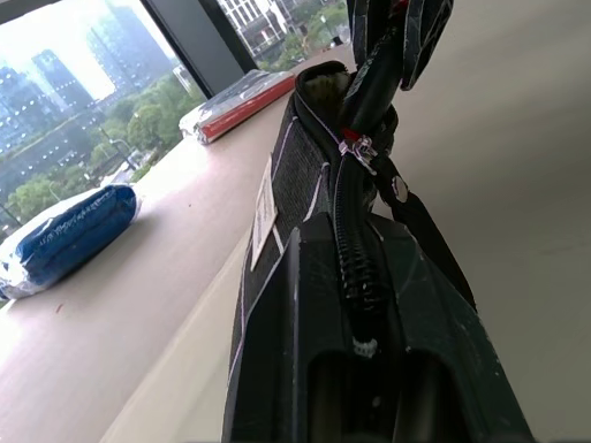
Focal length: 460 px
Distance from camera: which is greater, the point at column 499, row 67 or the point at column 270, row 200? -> I think the point at column 499, row 67.
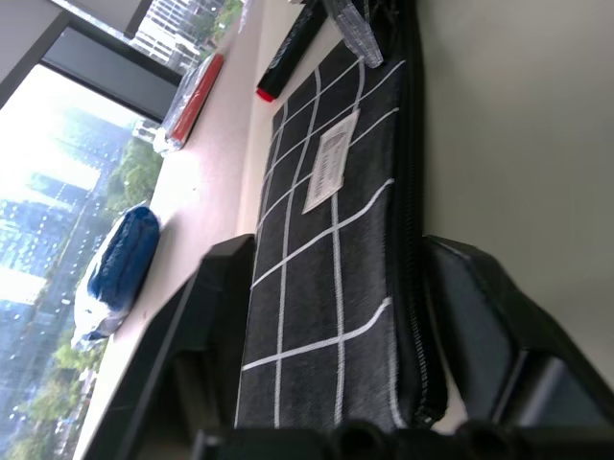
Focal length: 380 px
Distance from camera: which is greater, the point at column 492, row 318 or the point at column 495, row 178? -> I think the point at column 495, row 178.
